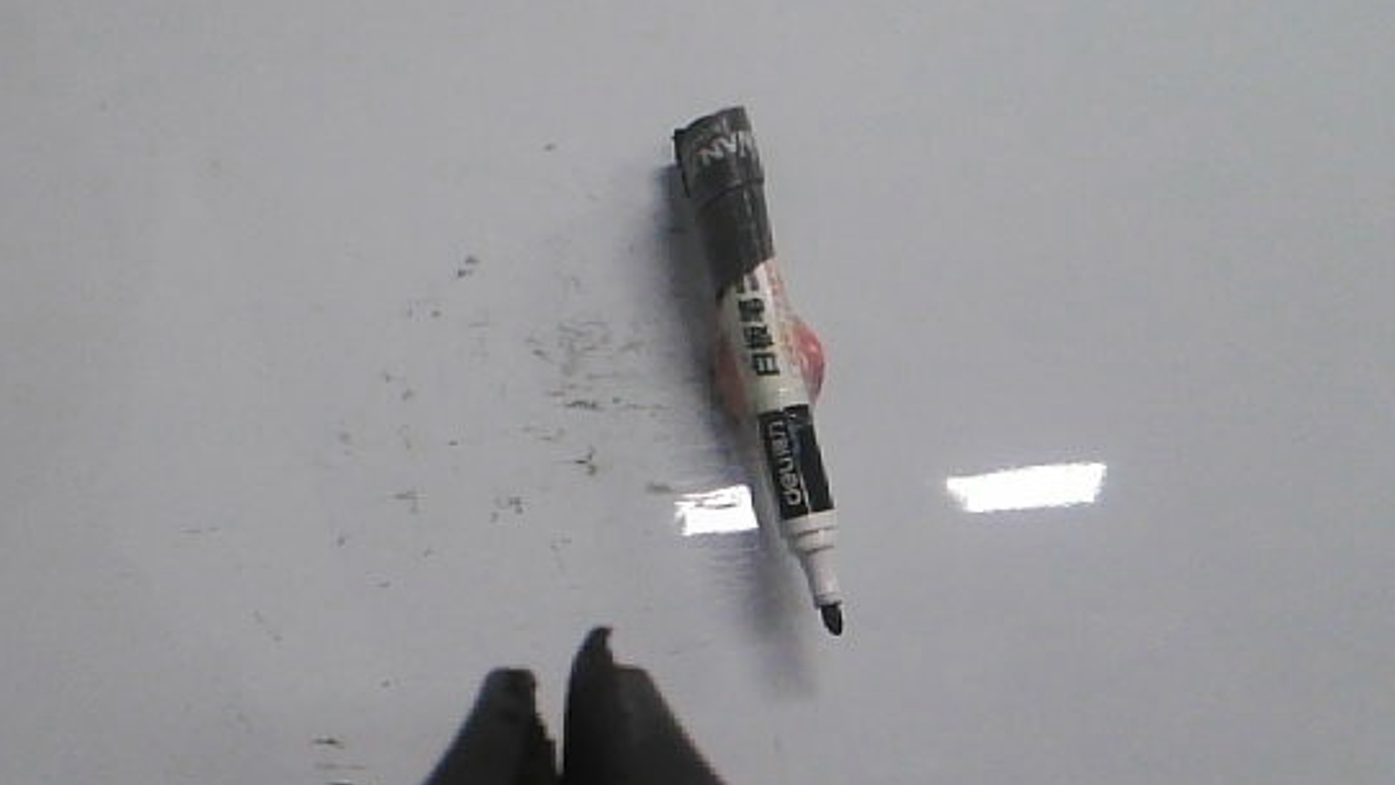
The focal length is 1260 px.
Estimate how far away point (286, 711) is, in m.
0.35
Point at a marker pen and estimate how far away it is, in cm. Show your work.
Position in the image: (716, 155)
Edge pixels: (707, 116), (837, 635)
Size in the image = √((837 − 707)² + (635 − 116)²) = 535 px
True size ≈ 14.0 cm
Depth = focal length × true size / size in the image = 1260 × 14.0 / 535 = 33.0 cm
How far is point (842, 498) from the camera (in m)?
0.34
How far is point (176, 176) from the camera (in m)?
0.36
